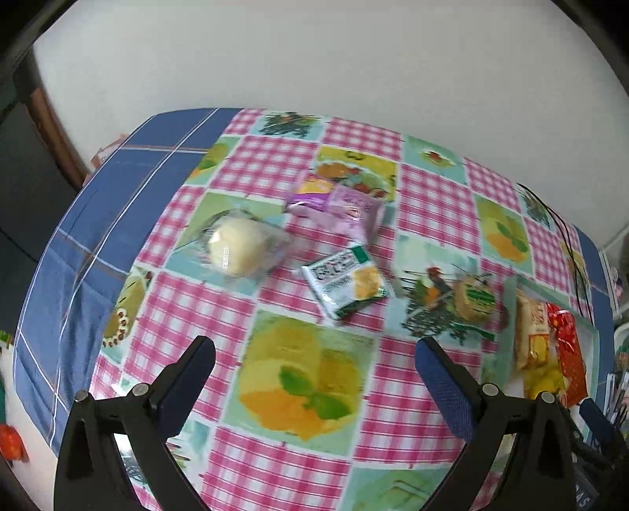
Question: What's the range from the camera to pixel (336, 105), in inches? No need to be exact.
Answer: approximately 14 in

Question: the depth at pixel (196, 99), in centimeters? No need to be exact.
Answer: approximately 39 cm

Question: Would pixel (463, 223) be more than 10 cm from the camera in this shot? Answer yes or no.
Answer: yes

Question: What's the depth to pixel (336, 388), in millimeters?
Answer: approximately 194 mm

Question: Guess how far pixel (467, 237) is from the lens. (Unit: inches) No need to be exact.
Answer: approximately 10 in

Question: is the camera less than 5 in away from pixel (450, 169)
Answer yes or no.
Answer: no

